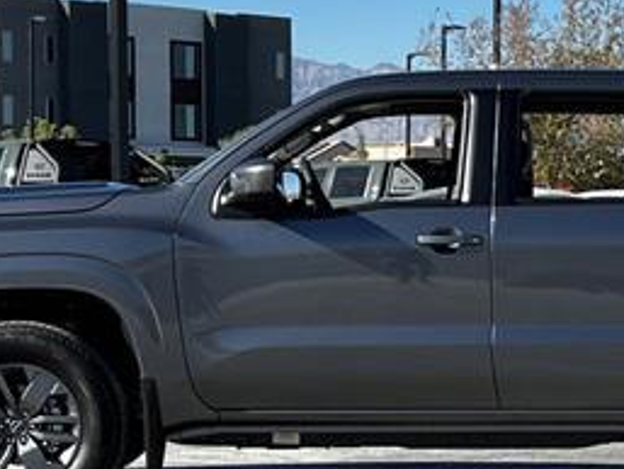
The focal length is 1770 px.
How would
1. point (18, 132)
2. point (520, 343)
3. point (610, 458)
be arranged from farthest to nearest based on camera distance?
point (18, 132) → point (610, 458) → point (520, 343)

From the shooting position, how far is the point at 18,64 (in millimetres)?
82026

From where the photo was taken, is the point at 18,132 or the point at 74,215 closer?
the point at 74,215

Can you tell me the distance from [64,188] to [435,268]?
5.52ft

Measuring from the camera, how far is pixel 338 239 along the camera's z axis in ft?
24.4

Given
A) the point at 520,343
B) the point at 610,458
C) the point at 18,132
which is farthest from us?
the point at 18,132

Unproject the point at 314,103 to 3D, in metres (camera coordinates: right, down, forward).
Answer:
(0.01, -0.56, 7.68)

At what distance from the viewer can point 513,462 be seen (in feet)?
30.8

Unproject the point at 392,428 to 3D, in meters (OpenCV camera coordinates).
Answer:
(0.34, 0.82, 7.48)

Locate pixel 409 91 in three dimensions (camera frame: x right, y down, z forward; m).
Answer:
(0.42, -0.62, 7.70)

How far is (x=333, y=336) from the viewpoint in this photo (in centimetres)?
741

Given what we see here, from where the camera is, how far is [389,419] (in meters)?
7.47

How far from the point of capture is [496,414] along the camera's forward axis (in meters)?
7.44

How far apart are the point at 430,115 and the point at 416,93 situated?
0.55ft

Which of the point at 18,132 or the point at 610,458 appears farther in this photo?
the point at 18,132

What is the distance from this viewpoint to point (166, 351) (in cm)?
751

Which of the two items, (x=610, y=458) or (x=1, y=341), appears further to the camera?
(x=610, y=458)

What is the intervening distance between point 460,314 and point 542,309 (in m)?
0.35

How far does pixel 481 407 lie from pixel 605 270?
2.55ft

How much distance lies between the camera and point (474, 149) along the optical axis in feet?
24.8

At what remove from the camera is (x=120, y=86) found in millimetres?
17417

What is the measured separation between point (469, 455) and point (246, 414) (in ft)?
7.85

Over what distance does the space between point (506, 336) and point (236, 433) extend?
4.03ft
